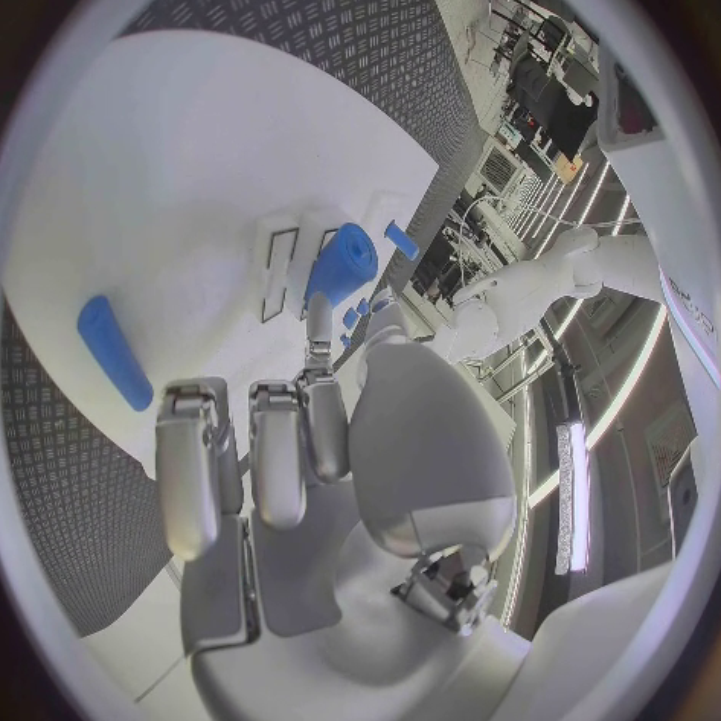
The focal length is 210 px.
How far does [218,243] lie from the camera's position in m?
0.076

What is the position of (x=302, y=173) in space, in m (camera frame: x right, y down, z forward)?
(-0.031, -0.082, 0.091)

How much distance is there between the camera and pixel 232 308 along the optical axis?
111 millimetres

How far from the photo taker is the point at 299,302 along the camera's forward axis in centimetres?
14.4

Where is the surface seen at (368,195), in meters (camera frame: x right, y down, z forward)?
(0.007, -0.115, 0.157)

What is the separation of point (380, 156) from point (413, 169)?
0.086 metres

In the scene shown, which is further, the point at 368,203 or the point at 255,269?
the point at 368,203

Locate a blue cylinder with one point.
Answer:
(342, 269)

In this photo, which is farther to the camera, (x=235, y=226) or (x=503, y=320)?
(x=503, y=320)

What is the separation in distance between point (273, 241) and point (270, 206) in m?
0.017

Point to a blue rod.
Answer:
(112, 352)

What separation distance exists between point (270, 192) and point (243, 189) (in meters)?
0.016

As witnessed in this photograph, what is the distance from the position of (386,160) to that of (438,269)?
1868mm

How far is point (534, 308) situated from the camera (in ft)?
1.014

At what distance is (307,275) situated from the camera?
0.130 metres

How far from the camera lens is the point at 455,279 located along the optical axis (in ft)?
5.806

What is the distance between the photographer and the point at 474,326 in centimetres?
33.5

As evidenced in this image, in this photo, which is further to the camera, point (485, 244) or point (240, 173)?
point (485, 244)

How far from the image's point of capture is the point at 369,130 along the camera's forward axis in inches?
4.13
